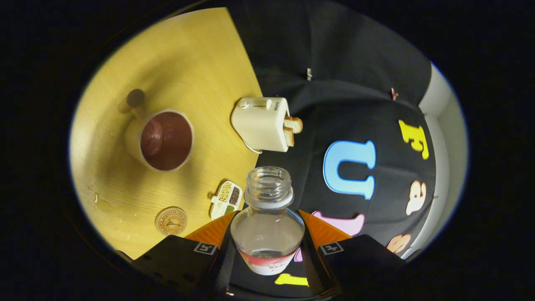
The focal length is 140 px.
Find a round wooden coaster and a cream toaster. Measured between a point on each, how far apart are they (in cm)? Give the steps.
Round wooden coaster: at (171, 220), depth ~ 20.3 cm
Cream toaster: at (261, 123), depth ~ 37.4 cm
Offset in the image plane ~ 32.4 cm
Depth offset = 37.4 - 20.3 = 17.1 cm
Straight-line distance = sqrt(offset in the image plane**2 + depth offset**2) = sqrt(32.4**2 + 17.1**2) = 36.6 cm
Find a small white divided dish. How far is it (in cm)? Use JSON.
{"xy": [226, 200], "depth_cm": 40.6}
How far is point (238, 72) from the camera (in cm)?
40.7
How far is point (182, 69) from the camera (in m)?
0.182
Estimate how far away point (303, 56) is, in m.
0.695
